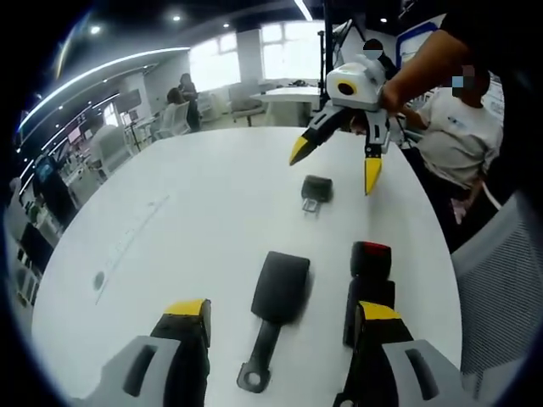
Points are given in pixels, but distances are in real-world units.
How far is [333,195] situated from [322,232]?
94mm

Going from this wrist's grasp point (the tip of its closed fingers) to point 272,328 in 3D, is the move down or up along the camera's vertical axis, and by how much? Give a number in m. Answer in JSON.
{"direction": "down", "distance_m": 0.054}

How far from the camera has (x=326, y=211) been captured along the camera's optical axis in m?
0.286

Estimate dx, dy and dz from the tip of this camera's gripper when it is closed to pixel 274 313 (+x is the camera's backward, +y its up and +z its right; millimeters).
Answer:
(-46, -34, -7)

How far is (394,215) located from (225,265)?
28.4 centimetres

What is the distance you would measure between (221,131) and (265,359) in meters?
0.749

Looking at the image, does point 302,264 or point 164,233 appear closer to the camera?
point 302,264

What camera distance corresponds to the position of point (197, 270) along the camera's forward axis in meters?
0.220

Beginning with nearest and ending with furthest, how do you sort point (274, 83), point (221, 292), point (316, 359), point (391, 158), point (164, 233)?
point (316, 359) < point (221, 292) < point (164, 233) < point (391, 158) < point (274, 83)

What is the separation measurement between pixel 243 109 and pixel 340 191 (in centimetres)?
351.9

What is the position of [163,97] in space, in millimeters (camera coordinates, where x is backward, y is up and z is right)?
(-3544, 3589, -3350)

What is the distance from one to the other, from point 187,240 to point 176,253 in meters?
0.029

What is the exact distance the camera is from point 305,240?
24.7 cm

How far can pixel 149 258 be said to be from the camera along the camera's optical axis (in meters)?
0.233

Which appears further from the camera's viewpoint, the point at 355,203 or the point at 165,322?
the point at 355,203

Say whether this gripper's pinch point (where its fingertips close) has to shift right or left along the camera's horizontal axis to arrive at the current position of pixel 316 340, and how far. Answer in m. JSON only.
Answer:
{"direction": "right", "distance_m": 0.036}

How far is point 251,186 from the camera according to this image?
1.139 ft

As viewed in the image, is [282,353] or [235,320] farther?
[235,320]

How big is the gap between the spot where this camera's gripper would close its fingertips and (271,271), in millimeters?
72

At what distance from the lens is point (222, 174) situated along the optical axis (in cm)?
39.0

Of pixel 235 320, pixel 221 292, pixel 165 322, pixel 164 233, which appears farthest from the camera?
pixel 164 233

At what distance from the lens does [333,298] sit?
186 mm

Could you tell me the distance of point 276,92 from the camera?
5.840 ft

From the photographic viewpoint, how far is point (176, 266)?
223 millimetres

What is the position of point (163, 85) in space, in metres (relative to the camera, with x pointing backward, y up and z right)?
(-3.358, 3.963, -3.374)

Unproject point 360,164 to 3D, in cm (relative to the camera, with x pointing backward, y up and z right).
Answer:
(-39.4, 13.4, 20.0)

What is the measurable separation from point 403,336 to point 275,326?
135 mm
